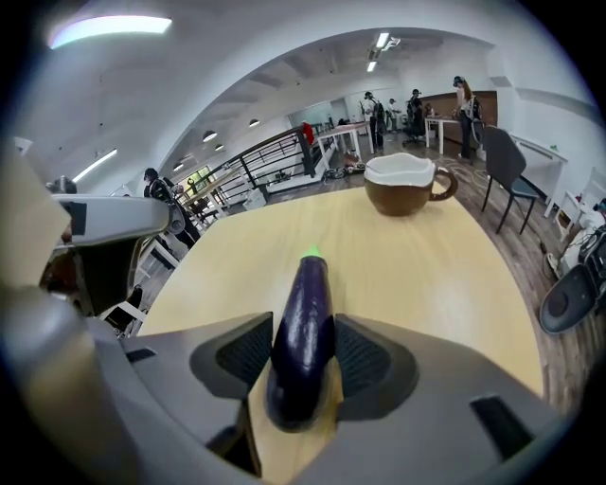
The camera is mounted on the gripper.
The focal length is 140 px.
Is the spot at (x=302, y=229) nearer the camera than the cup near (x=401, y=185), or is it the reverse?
The cup near (x=401, y=185).
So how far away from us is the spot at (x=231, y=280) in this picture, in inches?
8.1 in.
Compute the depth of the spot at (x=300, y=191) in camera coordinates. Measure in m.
2.392 m.
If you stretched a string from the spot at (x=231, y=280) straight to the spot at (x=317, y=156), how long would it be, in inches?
133.3 in.
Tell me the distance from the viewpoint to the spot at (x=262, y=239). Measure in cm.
25.1 cm.
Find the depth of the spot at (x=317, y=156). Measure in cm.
290.5 cm.
